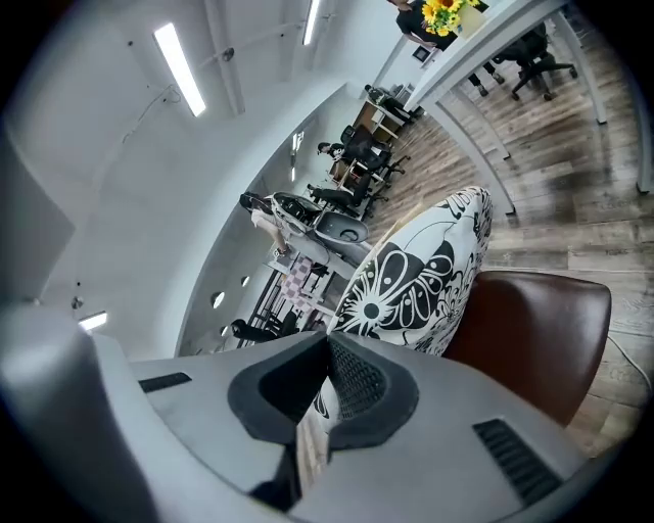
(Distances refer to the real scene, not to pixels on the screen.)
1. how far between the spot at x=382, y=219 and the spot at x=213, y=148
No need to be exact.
3.6 m
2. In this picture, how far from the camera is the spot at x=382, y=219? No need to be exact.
2.2 m
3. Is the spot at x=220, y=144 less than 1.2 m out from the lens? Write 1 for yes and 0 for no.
0
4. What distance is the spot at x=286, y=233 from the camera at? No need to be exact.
1.4 m
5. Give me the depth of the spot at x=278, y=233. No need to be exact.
1.4 m
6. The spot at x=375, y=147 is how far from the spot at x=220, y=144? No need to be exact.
3.1 m
